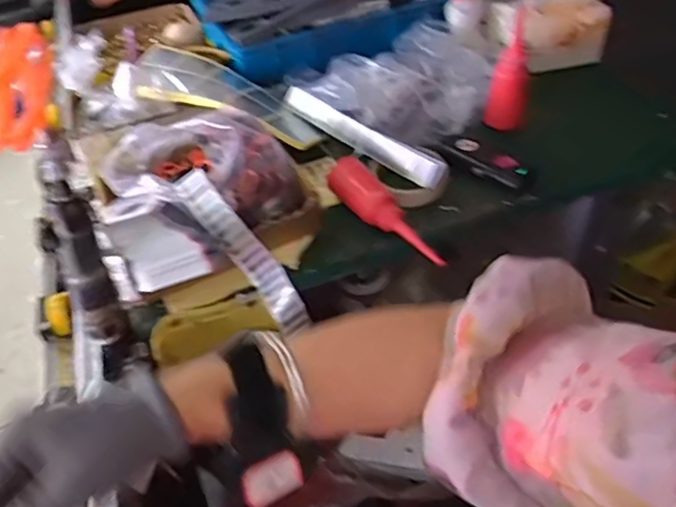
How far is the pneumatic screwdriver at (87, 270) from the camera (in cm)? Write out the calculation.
Opposite edges: (46, 132), (137, 363)
Actual size across the view ≈ 23.4 cm
Size in the image = sqrt((137 - 46)^2 + (363 - 132)^2) = 248 px
Focal length ≈ 600 px
Depth = focal length * actual size / size in the image = 600 * 23.4 / 248 = 56.6 cm
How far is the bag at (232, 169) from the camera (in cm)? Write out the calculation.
Opposite edges: (108, 151), (310, 199)
Actual size across the view ≈ 23.5 cm
Size in the image = sqrt((310 - 108)^2 + (199 - 151)^2) = 208 px
Depth = focal length * actual size / size in the image = 600 * 23.5 / 208 = 67.8 cm
